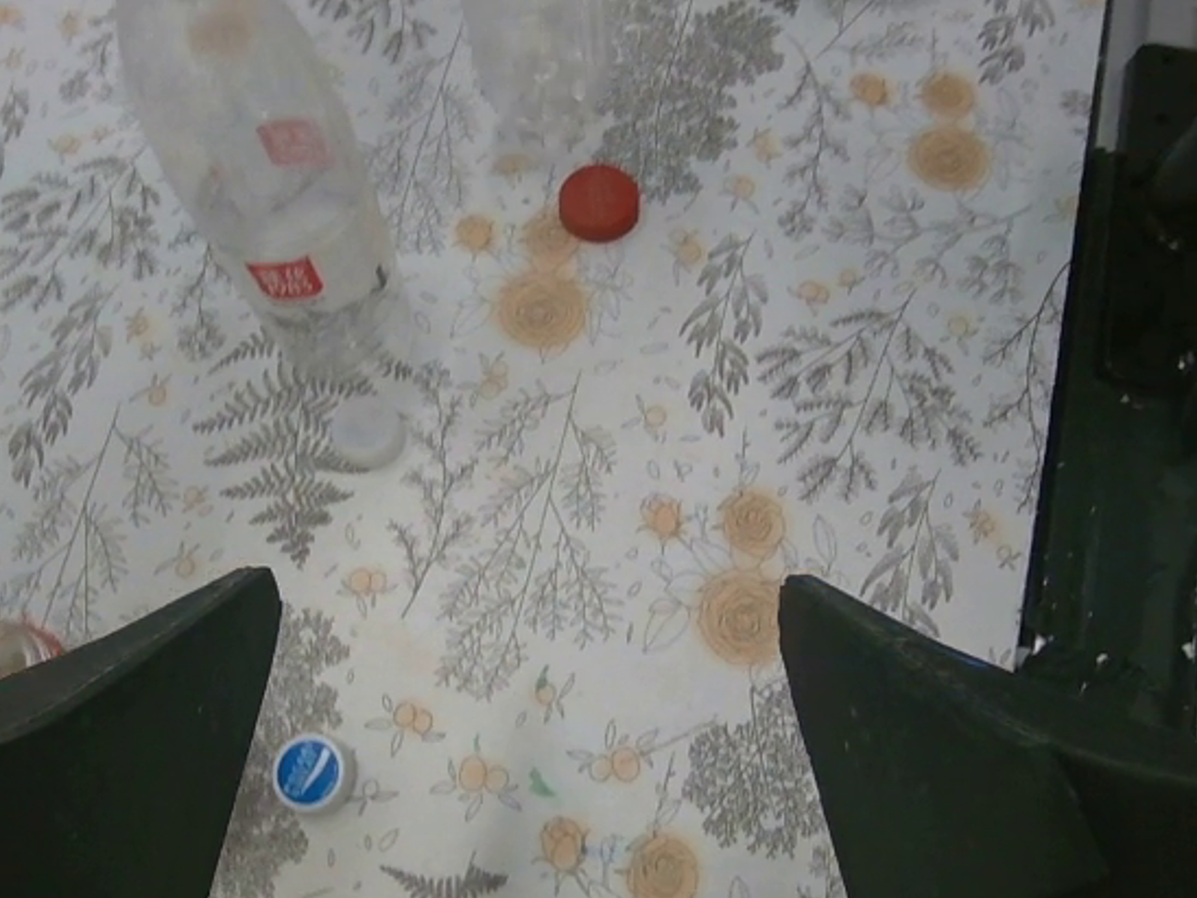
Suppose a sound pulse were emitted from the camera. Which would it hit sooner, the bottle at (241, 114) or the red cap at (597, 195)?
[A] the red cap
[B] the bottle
[B] the bottle
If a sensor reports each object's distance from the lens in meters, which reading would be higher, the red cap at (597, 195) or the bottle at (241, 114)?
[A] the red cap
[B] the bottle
[A] the red cap
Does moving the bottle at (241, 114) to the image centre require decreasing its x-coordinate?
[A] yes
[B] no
[B] no
